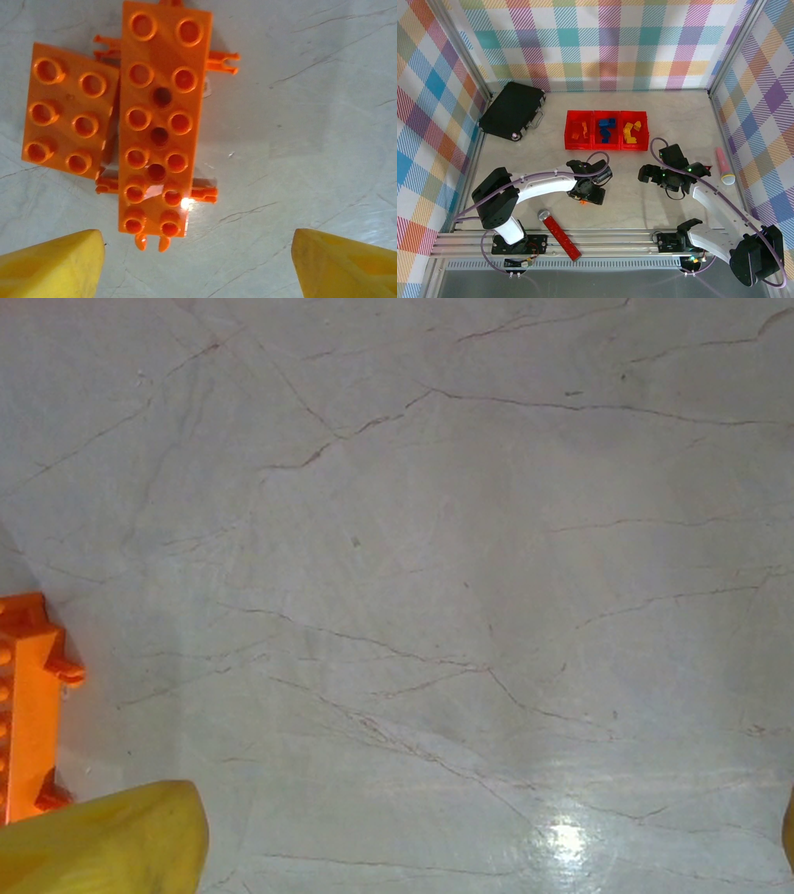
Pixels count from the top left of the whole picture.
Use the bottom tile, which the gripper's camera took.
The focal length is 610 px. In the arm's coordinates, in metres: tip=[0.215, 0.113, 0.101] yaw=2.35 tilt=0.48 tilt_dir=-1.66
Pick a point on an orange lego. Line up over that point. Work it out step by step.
Orange lego: pixel (23, 704)
Where the gripper would land: (592, 669)
Offset right in the image ≈ -0.225 m
Offset up in the image ≈ -0.026 m
Image right, in the arm's axes = (cos(yaw), sin(yaw)) = (cos(2.35), sin(2.35)) = (-0.703, 0.711)
Image up, in the arm's axes = (-sin(yaw), cos(yaw)) = (-0.711, -0.703)
Move = offset right × image right + offset up × image up = -0.225 × (-0.703, 0.711) + (-0.026) × (-0.711, -0.703) = (0.177, -0.142) m
New position = tip + move = (0.215, 0.113) + (0.177, -0.142) = (0.392, -0.029) m
Length of the move = √(0.177² + (-0.142)²) = 0.227 m
Already lined up (within 0.02 m)? 0.227 ≥ 0.02, so no
